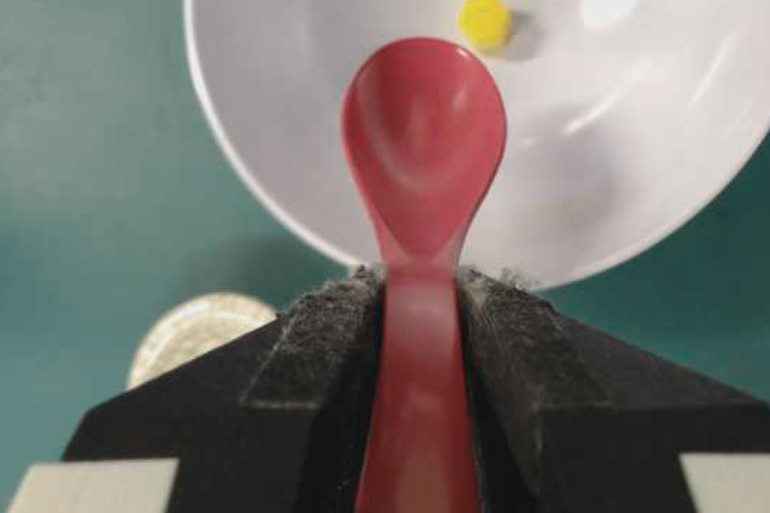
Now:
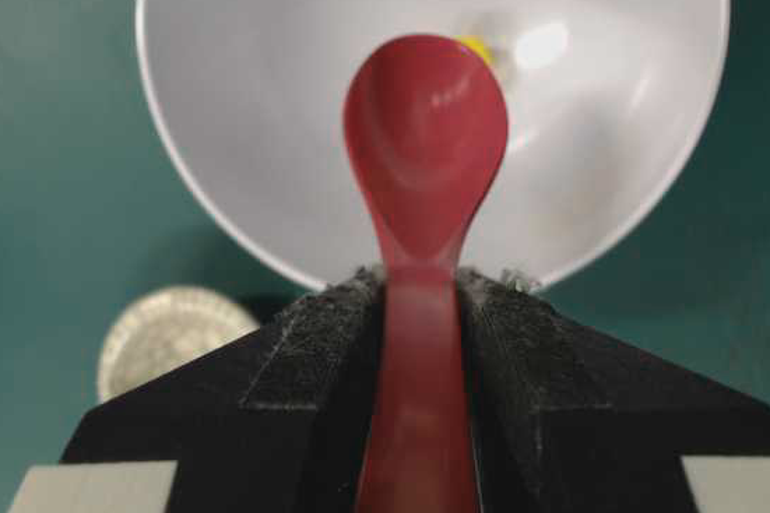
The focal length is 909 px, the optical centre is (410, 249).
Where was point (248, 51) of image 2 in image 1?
[296, 45]
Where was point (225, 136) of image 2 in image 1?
[270, 118]
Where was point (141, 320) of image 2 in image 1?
[176, 329]
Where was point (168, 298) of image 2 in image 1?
[205, 306]
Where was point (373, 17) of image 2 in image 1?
[423, 21]
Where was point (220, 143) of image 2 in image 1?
[263, 123]
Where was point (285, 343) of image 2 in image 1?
on the gripper
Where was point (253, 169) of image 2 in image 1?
[297, 153]
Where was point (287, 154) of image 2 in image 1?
[332, 145]
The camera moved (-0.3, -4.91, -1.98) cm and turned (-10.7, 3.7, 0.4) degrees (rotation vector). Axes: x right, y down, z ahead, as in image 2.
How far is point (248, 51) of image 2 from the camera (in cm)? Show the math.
Match in image 1: (296, 45)
Lens distortion: small
Without the rotation = (296, 45) rotated by (10.7, -3.7, -0.4) degrees = (224, -146)
Shift in y = -146 − 51 = -197 px
Pixels from centre = -146 − 249 = -395 px
Depth = (focal length × move down − pixels from centre × move ahead) ÷ shift = (909 × (-4.91) − (-395) × (-1.98)) ÷ (-197) = (-4463.19 − 782.1) ÷ (-197) = -5245.29 ÷ (-197) = 26.6 cm
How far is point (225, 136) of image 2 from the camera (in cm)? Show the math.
Match in image 1: (270, 118)
Lens distortion: small
Without the rotation = (270, 118) rotated by (10.7, -3.7, -0.4) degrees = (199, -64)
Shift in y = -64 − 136 = -200 px
Pixels from centre = -64 − 249 = -313 px
Depth = (focal length × move down − pixels from centre × move ahead) ÷ shift = (909 × (-4.91) − (-313) × (-1.98)) ÷ (-200) = (-4463.19 − 619.74) ÷ (-200) = -5082.93 ÷ (-200) = 25.4 cm
